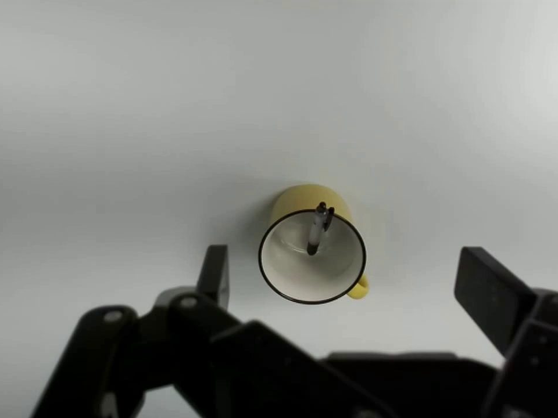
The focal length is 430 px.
> Is it the case that the surface at (306,51) is closer to the camera than the surface at (9,179)?
Yes.
> camera distance: the surface at (151,108) less than the surface at (44,276)?
Yes.
> Which is more close to camera, the surface at (381,293) or the surface at (334,75)?
The surface at (334,75).
